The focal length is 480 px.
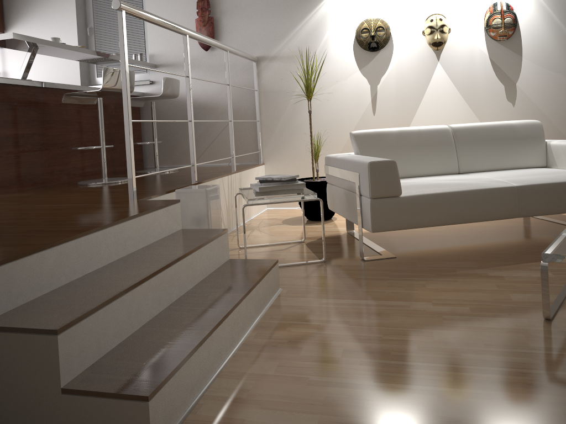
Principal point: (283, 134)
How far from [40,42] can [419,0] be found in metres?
3.13

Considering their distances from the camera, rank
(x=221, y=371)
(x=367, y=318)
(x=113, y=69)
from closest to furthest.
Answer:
(x=221, y=371), (x=367, y=318), (x=113, y=69)

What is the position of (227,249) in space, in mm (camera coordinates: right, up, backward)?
(-273, -567, -2381)

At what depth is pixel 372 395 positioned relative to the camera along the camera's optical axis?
1.39 m

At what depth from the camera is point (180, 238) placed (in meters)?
2.23

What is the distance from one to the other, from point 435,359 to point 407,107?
3040 millimetres

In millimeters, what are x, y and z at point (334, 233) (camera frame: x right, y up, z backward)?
(369, -717, -3496)

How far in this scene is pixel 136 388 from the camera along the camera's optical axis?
1.21 metres

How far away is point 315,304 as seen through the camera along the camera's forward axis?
2.13m

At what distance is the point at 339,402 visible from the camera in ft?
4.49

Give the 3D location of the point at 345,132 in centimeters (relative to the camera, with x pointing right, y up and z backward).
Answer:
(58, 2, -454)

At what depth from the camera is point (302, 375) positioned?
152 cm

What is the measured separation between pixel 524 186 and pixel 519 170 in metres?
0.59

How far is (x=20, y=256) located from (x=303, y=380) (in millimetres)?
938

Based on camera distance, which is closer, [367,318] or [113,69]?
[367,318]

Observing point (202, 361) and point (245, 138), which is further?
point (245, 138)

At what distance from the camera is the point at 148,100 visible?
182 inches

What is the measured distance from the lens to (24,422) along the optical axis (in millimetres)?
1272

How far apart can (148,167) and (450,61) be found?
315 centimetres

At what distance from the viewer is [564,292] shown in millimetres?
2074

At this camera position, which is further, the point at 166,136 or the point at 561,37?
the point at 166,136

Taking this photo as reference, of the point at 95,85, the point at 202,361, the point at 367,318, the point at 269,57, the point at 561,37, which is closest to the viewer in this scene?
the point at 202,361

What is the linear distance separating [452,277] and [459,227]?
3.88 ft
